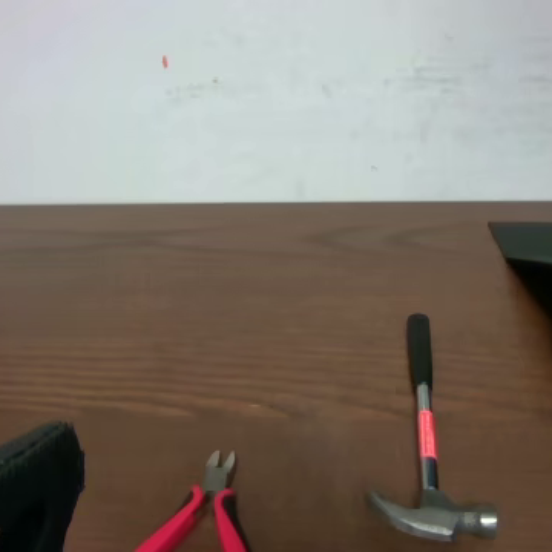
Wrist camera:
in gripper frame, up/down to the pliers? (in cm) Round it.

14 down

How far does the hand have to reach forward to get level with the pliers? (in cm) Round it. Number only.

10

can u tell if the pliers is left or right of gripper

left

